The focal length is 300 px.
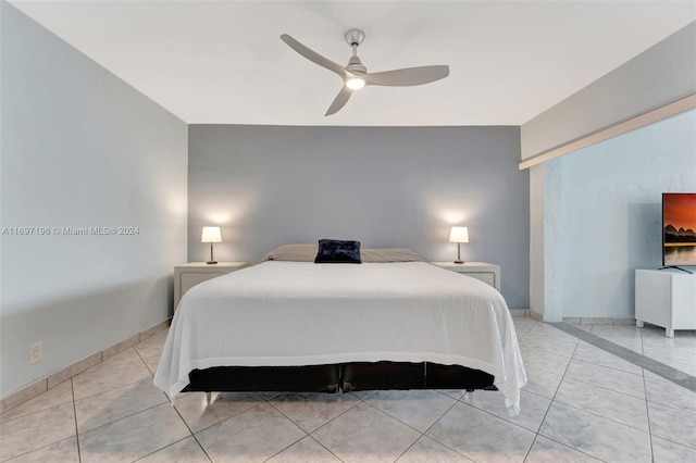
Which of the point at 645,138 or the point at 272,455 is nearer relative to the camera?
the point at 272,455

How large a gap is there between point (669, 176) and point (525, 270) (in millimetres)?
1815

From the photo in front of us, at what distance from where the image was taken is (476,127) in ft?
12.3

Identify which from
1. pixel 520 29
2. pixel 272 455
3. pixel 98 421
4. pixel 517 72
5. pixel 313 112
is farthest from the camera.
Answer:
pixel 313 112

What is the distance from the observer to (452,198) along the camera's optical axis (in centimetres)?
376

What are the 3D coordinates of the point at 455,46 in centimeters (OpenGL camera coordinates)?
(76, 131, -210)

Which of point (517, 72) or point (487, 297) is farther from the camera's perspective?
point (517, 72)

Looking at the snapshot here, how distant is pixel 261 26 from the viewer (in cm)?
193

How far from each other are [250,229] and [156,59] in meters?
1.97

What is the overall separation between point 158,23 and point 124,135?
3.85 feet

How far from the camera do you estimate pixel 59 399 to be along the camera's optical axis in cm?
183

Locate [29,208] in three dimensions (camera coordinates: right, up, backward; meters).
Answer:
(-1.99, 0.15, -1.86)

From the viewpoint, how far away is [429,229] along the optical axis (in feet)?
12.3

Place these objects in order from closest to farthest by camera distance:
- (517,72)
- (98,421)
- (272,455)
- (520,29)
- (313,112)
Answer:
(272,455) < (98,421) < (520,29) < (517,72) < (313,112)

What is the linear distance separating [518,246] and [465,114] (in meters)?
1.75

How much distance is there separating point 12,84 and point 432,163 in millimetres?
3666

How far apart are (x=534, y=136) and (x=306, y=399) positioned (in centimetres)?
363

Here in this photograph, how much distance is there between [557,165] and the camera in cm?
341

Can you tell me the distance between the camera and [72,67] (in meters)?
2.14

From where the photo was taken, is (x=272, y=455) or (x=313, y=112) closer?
(x=272, y=455)

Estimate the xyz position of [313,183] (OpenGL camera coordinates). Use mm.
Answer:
(-433, 611, -3748)

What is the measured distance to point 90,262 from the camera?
2.29m

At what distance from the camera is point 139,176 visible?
2834 millimetres
